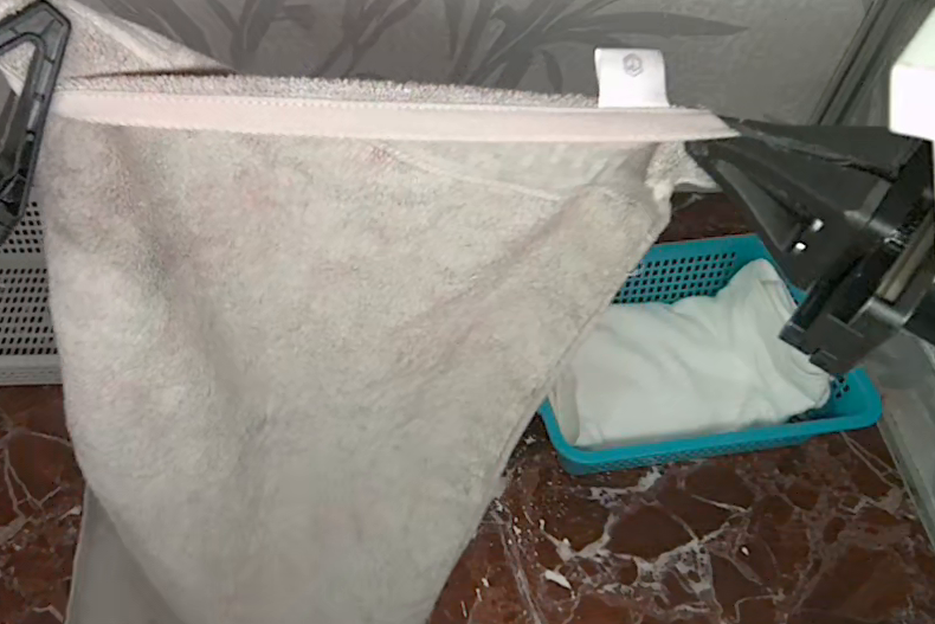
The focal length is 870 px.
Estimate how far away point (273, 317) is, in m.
0.52
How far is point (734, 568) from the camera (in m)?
0.90
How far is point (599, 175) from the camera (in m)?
0.41
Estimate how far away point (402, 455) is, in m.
0.63
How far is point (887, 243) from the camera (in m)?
0.34
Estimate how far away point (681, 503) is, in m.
0.95
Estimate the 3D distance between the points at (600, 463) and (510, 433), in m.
0.42
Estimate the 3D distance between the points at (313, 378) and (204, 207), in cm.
16.6
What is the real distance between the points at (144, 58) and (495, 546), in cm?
72.1
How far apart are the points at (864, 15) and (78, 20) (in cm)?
107.2
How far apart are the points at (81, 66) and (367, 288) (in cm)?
21.2
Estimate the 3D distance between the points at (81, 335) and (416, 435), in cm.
26.6
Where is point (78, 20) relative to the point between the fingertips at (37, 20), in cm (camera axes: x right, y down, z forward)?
1.5, -0.1, 0.3
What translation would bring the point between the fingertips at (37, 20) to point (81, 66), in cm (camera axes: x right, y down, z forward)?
1.4, 1.5, 0.9
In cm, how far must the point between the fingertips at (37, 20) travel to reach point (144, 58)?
4.3
